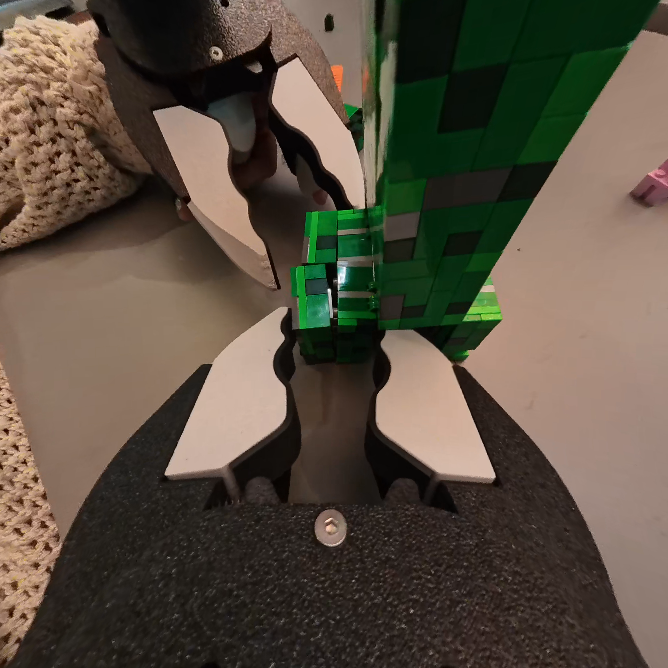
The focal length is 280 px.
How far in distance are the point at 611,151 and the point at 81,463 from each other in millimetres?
392

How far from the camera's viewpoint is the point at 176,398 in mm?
79

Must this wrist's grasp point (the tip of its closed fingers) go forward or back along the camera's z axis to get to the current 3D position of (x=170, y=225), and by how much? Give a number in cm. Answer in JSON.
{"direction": "forward", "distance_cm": 7.7}

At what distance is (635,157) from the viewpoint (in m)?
0.194

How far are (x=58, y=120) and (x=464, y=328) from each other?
0.270m

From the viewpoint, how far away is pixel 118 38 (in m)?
0.117

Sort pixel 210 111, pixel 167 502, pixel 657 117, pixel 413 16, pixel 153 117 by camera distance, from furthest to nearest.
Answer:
pixel 657 117, pixel 210 111, pixel 153 117, pixel 167 502, pixel 413 16

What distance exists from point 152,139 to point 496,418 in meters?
0.172

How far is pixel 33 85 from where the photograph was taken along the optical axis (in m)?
0.168

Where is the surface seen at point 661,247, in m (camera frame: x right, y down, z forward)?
(0.193, -0.051, 0.165)

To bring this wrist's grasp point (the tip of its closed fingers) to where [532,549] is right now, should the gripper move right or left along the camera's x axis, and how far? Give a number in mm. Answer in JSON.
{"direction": "right", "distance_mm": 35}

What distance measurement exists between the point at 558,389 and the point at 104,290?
0.291m

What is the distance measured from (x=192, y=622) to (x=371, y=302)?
99 mm

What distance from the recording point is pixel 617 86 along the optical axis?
22.3 cm

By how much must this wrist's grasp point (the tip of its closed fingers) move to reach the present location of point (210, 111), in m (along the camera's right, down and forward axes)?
(-0.065, -0.107, 0.004)

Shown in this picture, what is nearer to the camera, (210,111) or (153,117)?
(153,117)

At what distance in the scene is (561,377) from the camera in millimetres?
144

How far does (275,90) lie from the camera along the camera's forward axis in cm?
13.7

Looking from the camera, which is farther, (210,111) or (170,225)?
(170,225)

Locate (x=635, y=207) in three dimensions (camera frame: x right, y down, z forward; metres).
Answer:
(0.191, -0.080, 0.178)

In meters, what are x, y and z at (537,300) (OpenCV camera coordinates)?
(0.117, -0.019, 0.162)

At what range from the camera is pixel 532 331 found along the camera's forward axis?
6.09 inches

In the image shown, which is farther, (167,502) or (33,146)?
(33,146)

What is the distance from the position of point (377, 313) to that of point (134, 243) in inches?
8.39

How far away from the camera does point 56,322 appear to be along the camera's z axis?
19.5 cm

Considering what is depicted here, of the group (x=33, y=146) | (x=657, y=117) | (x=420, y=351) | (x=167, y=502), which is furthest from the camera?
(x=657, y=117)

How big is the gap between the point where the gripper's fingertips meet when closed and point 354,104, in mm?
228
